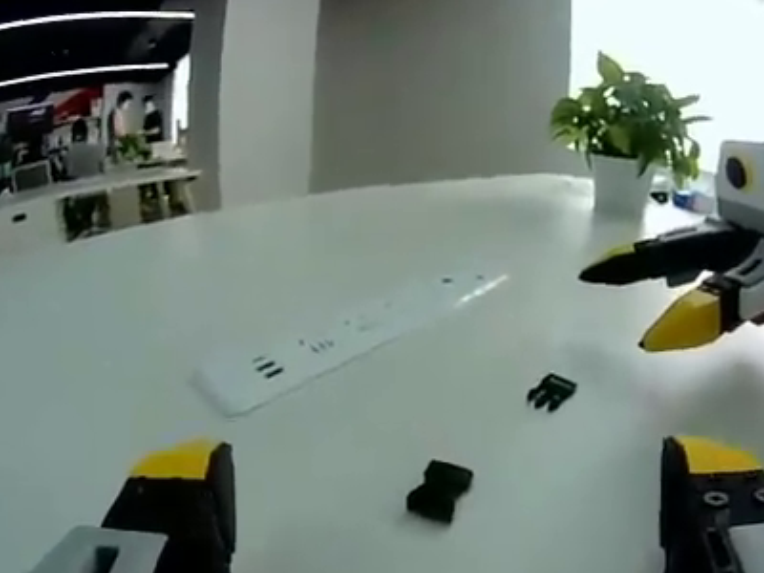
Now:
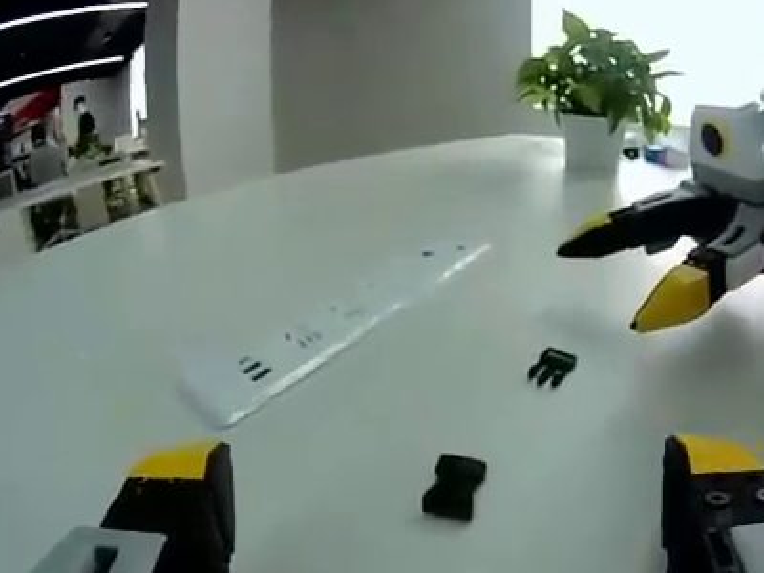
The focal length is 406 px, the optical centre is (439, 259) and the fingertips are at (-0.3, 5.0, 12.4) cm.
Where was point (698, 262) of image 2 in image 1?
[711, 288]
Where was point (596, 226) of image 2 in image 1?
[619, 254]
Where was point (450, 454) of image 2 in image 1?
[439, 461]
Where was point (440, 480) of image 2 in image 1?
[426, 482]
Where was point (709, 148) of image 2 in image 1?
[733, 181]
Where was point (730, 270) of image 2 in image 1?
[744, 299]
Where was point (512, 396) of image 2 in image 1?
[511, 416]
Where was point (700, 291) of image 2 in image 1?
[710, 315]
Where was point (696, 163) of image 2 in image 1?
[721, 199]
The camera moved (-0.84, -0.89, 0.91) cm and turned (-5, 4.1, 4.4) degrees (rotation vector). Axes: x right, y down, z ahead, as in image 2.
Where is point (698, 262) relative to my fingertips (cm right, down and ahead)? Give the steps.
Match in image 1: (711, 288)
Lens distortion: too large to triangulate
Estimated depth ≈ 19.7 cm
Right of the camera ≈ 14.7 cm
Down from the camera ≈ 0.2 cm
From the fingertips = (right, down, depth) - fingertips = (14.7, 0.2, 19.7) - (-0.3, 5.0, 12.4) = (15.0, -4.8, 7.3) cm
If I closed now, would that point be between the fingertips? no
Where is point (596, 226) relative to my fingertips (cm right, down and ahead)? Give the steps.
Match in image 1: (619, 254)
Lens distortion: too large to triangulate
Estimated depth ≈ 28.4 cm
Right of the camera ≈ 11.6 cm
Down from the camera ≈ -2.4 cm
From the fingertips = (right, down, depth) - fingertips = (11.6, -2.4, 28.4) - (-0.3, 5.0, 12.4) = (11.9, -7.4, 16.0) cm
If I closed now, would that point be between the fingertips? no
